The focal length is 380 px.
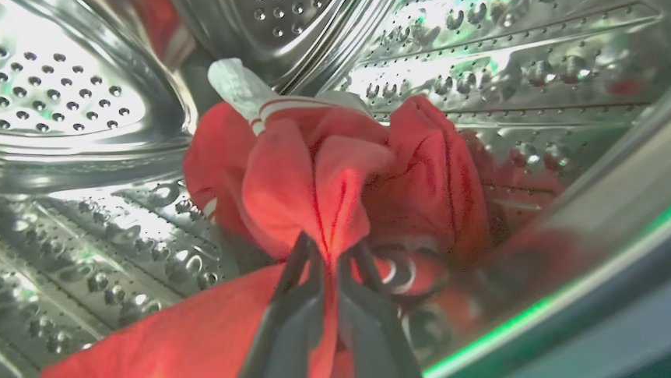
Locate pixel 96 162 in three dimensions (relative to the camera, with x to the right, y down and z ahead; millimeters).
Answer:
(-205, -22, 331)

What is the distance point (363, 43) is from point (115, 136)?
0.766 ft

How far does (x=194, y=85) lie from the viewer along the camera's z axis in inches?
13.74

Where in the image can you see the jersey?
[341,176]

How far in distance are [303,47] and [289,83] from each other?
1.33 inches

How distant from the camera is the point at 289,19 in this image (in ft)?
1.121

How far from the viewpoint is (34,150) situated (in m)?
0.313

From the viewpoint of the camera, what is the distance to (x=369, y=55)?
33.3 cm

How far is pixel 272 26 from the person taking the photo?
0.340 meters

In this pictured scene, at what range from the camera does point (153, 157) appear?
0.352 metres

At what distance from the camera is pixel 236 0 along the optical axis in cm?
31.5

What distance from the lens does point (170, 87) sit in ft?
1.124

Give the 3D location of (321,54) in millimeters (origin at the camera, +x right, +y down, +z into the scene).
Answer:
(-13, -123, 362)

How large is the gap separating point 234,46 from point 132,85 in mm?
91
